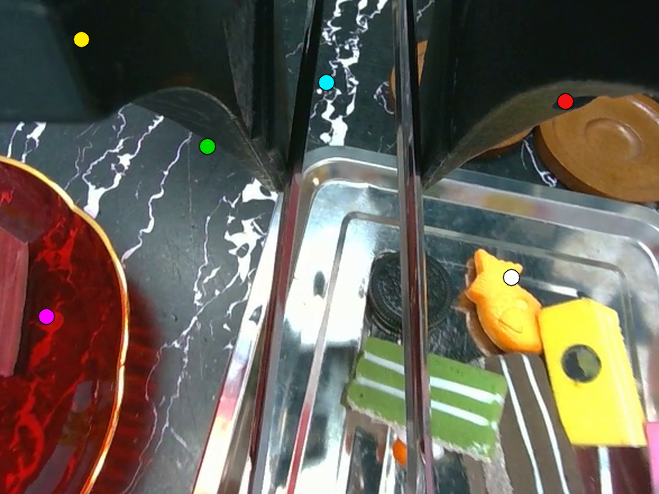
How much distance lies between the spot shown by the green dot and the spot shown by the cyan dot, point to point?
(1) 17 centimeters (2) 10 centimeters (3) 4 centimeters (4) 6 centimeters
2

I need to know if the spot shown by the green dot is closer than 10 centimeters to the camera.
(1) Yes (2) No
2

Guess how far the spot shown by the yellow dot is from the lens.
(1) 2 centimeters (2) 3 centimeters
2

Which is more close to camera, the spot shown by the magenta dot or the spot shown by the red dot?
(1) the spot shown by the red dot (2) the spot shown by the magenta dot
1

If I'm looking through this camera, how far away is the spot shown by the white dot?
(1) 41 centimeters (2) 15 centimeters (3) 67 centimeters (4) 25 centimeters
4

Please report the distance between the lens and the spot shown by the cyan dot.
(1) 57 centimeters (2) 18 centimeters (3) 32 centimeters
3

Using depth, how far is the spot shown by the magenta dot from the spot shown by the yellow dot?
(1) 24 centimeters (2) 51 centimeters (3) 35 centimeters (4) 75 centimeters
1

